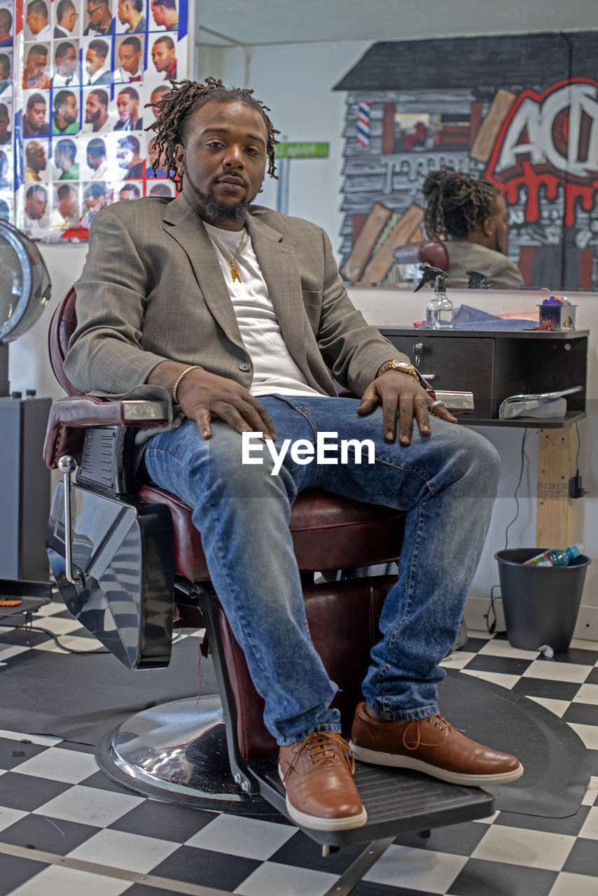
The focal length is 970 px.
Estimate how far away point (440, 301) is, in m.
3.10
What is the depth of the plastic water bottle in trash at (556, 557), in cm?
302.1
